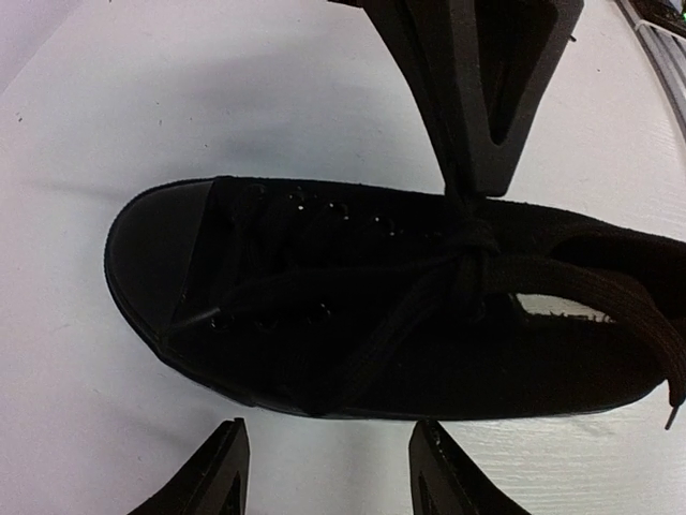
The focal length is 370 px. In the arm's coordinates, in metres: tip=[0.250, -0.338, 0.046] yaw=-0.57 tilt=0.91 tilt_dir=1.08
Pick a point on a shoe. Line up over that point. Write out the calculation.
Shoe: pixel (306, 297)
Spot straight below the gripper: (346, 430)
Offset right in the image: about -0.009 m
Offset up in the image: about 0.042 m
Image right, in the arm's axes = (cos(yaw), sin(yaw)) = (cos(-0.57), sin(-0.57)) = (0.842, -0.540)
Image up, in the arm's axes = (-sin(yaw), cos(yaw)) = (0.540, 0.842)
Move = offset right * image right + offset up * image up = -0.009 * (0.842, -0.540) + 0.042 * (0.540, 0.842) = (0.015, 0.040) m
Goal = tip + move = (0.250, -0.338) + (0.015, 0.040) = (0.265, -0.298) m
Length of the move = sqrt(0.015^2 + 0.040^2) = 0.043 m
Lined up already (within 0.02 m)? 0.043 >= 0.02, so no
